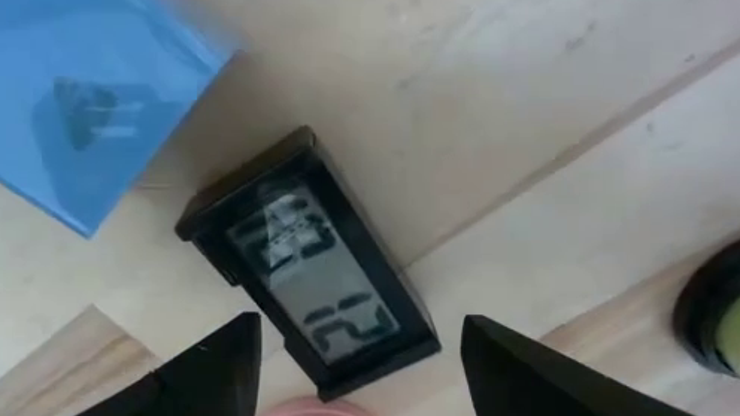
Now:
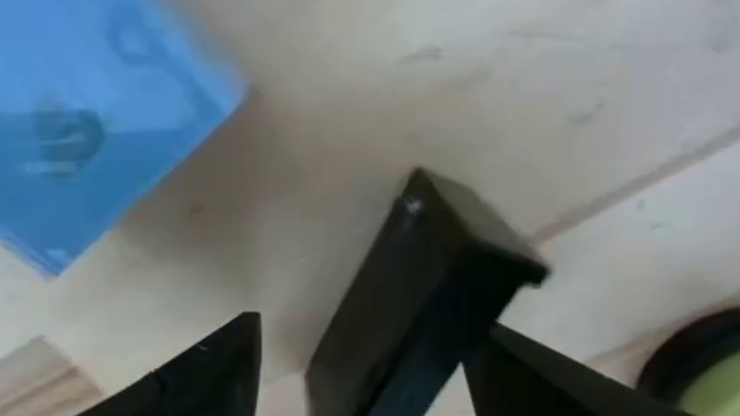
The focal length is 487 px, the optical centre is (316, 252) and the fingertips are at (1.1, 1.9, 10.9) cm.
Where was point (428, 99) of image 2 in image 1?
[416, 44]
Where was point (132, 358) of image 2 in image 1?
[170, 324]
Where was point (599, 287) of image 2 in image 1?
[617, 215]
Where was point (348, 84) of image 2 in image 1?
[336, 39]
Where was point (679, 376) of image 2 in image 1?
[716, 301]
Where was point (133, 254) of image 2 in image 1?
[156, 213]
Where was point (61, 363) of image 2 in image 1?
[114, 327]
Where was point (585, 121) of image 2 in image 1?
[578, 44]
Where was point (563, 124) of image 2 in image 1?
[556, 51]
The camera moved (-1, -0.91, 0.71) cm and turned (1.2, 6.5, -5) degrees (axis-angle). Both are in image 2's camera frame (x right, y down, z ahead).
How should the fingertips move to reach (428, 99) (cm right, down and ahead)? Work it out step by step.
Match in image 1: (416, 44)
Lens distortion: small
Corrected for the turn = (416, 44) rotated by (-1.2, -6.5, 5) degrees = (376, 66)
Parallax in x = 376 - 428 = -52 px
Pixels from centre = 376 - 316 = 60 px
Depth = (focal length * move right - pixels from centre * move ahead) / parallax = (487 * (-1) - 60 * 0.71) / (-52) = (-487 - 42.6) / (-52) = -529.6 / (-52) = 10.2 cm
Right of the camera = (x - centre x) * depth / focal length = (428 - 316) * 10.2 / 487 = 2.3 cm
Down from the camera = (y - centre y) * depth / focal length = (99 - 252) * 10.2 / 487 = -3.2 cm
From the fingertips = (right, down, depth) - fingertips = (2.3, -3.2, 10.2) - (1.1, 1.9, 10.9) = (1.2, -5.1, -0.7) cm
Is that point where the fingertips would close? no
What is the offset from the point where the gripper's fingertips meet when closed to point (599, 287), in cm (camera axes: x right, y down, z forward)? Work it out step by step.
Match in image 1: (617, 215)
Lens distortion: small
Corrected for the turn = (617, 215) rotated by (-1.2, -6.5, 5) degrees = (547, 250)
Parallax in x = 547 - 599 = -52 px
Pixels from centre = 547 - 316 = 231 px
Depth = (focal length * move right - pixels from centre * move ahead) / parallax = (487 * (-1) - 231 * 0.71) / (-52) = (-487 - 164.01) / (-52) = -651.01 / (-52) = 12.5 cm
Right of the camera = (x - centre x) * depth / focal length = (599 - 316) * 12.5 / 487 = 7.3 cm
Down from the camera = (y - centre y) * depth / focal length = (287 - 252) * 12.5 / 487 = 0.9 cm
From the fingertips = (right, down, depth) - fingertips = (7.3, 0.9, 12.5) - (1.1, 1.9, 10.9) = (6.2, -1.0, 1.6) cm
Is that point where the fingertips would close? no
